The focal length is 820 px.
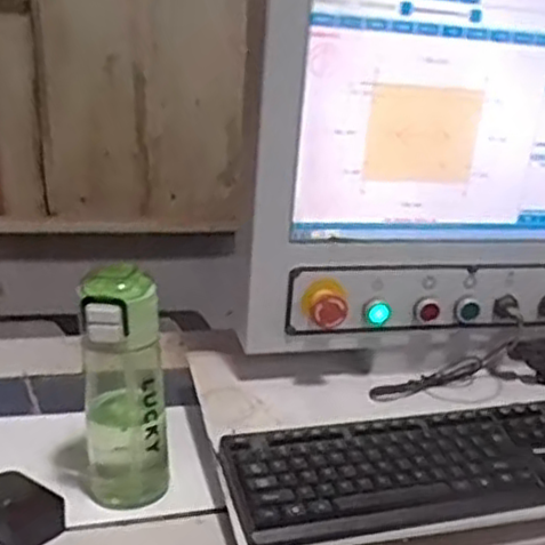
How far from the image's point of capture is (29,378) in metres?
0.983

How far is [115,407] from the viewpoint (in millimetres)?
761

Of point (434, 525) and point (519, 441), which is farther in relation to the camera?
point (519, 441)

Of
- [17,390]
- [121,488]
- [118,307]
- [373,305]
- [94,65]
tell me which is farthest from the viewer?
[94,65]

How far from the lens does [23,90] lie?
1.848 meters

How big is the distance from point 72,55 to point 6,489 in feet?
4.229

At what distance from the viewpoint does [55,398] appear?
0.962 m

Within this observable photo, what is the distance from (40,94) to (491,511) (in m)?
1.449

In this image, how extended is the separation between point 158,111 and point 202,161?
0.144 m

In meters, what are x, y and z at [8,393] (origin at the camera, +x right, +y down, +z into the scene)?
(-0.297, 0.139, 0.963)

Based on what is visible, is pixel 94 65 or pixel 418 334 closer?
pixel 418 334

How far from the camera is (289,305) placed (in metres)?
0.857

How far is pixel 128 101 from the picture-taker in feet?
6.241

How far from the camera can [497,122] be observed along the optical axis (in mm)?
844

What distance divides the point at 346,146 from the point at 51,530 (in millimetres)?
446

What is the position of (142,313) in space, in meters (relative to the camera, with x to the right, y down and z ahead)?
(-0.110, 0.036, 0.718)

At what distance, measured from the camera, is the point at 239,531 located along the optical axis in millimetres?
693

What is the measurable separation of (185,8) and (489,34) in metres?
1.151

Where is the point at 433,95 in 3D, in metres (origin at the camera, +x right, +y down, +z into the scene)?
(0.158, -0.172, 0.812)

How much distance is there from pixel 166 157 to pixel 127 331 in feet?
4.225

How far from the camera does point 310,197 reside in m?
0.823

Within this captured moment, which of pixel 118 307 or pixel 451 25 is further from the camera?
pixel 451 25

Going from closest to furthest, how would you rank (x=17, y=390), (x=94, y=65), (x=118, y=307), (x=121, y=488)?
1. (x=118, y=307)
2. (x=121, y=488)
3. (x=17, y=390)
4. (x=94, y=65)
